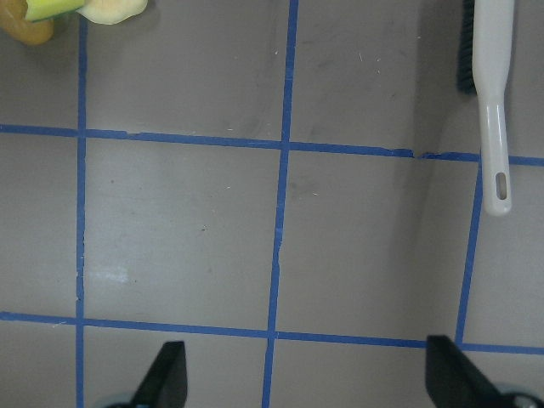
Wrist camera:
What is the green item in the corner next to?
It is next to a pale cream-coloured object and a yellowish-brown one.
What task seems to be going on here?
The gripper appears to be hovering over the surface, perhaps getting ready to pick something up, but it isn't clear what the task is.
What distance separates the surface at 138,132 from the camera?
The depth is 47.0 centimetres.
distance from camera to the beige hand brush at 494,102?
Roughly 40.6 centimetres from the viewpoint.
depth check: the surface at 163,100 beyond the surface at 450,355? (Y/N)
Y.
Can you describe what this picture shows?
A robot gripper's dark fingertips are over a grey surface marked with a grid of blue lines, with a white-handled brush at the upper right and a few yellowish and green objects in the upper left corner.
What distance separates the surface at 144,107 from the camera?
I'd estimate 46.6 centimetres.
